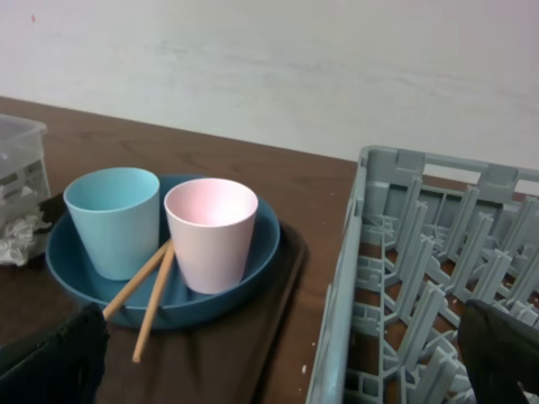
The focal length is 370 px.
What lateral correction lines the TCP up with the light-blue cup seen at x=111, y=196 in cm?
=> Left by 15.0 centimetres
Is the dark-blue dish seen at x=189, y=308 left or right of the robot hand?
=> Left
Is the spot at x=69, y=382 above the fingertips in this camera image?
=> No
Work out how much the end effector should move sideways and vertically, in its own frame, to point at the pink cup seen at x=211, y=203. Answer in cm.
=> Left by 5.7 centimetres, then down by 6.7 centimetres
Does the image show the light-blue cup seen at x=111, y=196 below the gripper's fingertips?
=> No
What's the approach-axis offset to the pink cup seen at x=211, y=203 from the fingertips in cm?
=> 22.5 centimetres
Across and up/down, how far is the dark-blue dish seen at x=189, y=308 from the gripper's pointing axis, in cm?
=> Left by 6.3 centimetres, then down by 11.1 centimetres
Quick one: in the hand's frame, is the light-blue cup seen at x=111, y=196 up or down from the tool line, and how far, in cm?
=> Down by 6.4 centimetres
